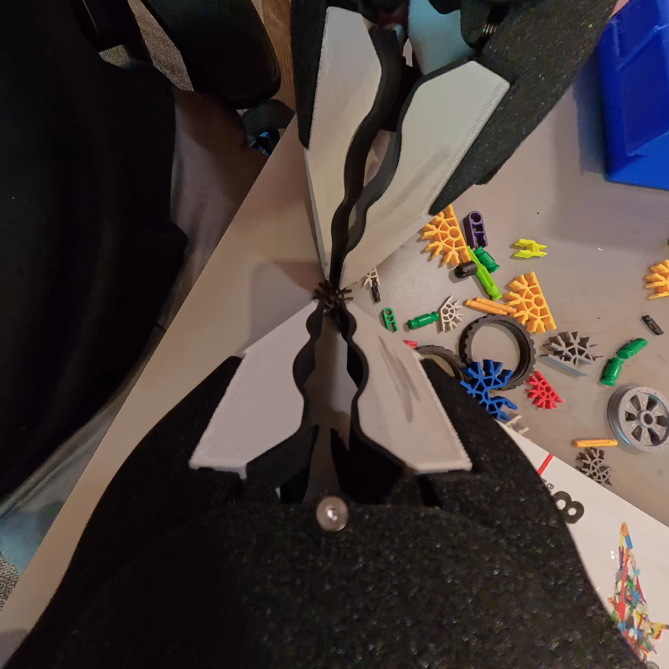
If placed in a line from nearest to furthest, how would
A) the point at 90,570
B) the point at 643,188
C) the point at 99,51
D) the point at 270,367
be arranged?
the point at 90,570 → the point at 270,367 → the point at 643,188 → the point at 99,51

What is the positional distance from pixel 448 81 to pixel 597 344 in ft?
0.589

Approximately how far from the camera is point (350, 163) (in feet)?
0.387

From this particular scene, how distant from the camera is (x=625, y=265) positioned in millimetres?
188

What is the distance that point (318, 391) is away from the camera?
0.509ft

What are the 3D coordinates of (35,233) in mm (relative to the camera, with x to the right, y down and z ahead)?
(-146, -49, 137)

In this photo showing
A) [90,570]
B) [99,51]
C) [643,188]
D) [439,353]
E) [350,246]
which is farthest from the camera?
[99,51]

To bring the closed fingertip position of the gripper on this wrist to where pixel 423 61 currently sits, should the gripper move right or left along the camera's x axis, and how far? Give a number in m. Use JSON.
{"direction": "right", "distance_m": 0.032}

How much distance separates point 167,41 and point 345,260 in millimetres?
1425

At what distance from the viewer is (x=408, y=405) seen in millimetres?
78

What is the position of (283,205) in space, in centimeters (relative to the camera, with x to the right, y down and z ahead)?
(-3.1, -7.8, 16.9)

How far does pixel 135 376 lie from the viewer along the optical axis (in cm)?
24.3

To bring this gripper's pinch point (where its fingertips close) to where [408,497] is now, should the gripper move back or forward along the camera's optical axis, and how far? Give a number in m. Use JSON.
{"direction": "back", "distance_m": 0.095}

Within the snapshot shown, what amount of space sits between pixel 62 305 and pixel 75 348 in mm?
29

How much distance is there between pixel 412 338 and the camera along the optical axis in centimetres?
16.6

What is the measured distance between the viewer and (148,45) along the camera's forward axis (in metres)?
0.953

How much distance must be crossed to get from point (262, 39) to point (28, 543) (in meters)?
0.496

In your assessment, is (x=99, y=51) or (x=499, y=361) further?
(x=99, y=51)

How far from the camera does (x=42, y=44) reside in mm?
141

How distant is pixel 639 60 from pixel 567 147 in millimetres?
47

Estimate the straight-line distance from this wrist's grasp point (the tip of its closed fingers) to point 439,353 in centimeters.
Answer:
6.4

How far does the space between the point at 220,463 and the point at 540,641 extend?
0.061 m

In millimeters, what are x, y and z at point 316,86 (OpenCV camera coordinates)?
(-7, -92, 104)

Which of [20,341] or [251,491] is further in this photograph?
[20,341]

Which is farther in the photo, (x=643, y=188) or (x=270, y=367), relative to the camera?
(x=643, y=188)

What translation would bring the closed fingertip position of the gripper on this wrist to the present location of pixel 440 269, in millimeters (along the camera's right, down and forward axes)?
(65, -25, 22)

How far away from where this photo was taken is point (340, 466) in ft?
0.491
